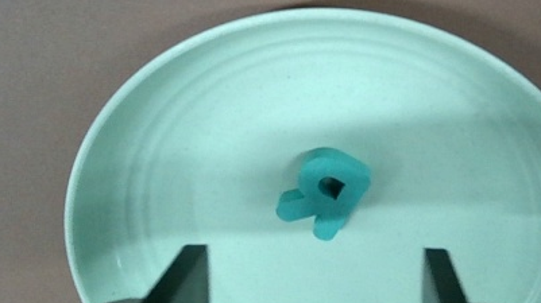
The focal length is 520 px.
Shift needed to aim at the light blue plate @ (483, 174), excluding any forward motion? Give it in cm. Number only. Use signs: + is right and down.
[6.1, -2.7]
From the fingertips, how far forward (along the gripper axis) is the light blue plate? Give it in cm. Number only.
3.6
